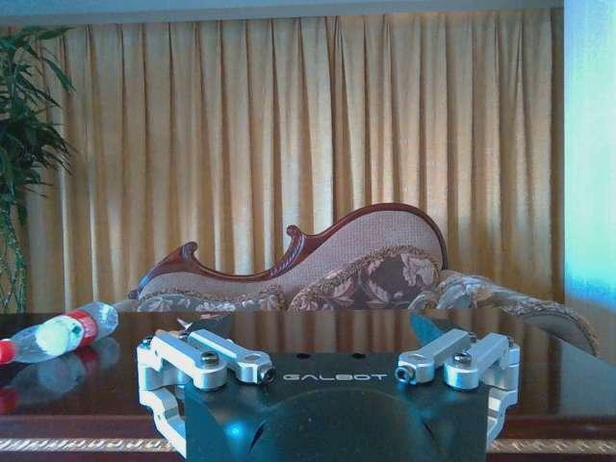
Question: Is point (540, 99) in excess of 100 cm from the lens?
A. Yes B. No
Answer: A.

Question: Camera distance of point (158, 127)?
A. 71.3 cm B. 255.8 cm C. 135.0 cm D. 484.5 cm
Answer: B.

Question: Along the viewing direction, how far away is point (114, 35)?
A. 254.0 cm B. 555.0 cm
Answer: A.

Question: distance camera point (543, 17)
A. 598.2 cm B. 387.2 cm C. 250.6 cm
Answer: C.

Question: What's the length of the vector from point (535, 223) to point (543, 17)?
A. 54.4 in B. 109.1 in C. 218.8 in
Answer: A.

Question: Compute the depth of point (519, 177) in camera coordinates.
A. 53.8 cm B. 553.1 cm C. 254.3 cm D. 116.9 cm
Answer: C.

